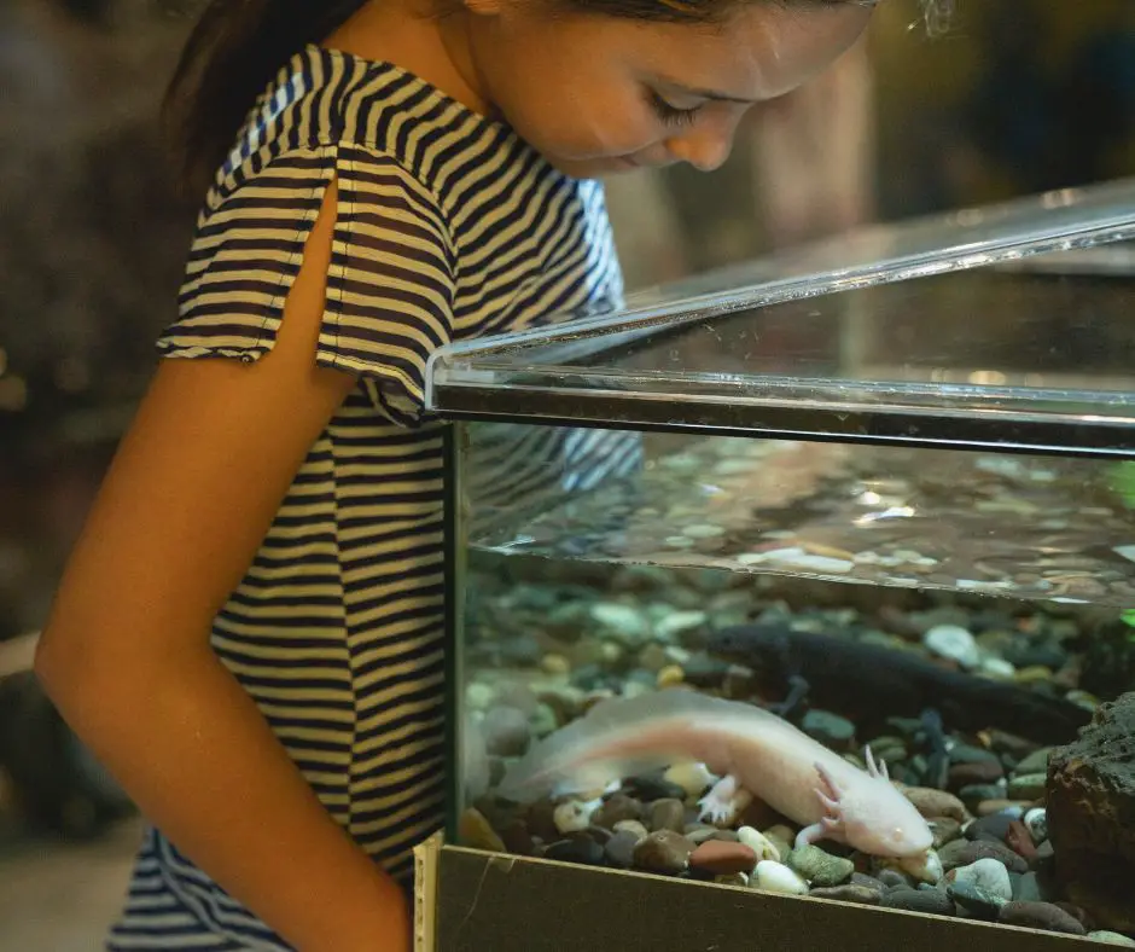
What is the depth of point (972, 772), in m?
0.66
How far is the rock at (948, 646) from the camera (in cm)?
68.9
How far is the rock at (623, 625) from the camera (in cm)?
65.9
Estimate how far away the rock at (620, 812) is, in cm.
64.7
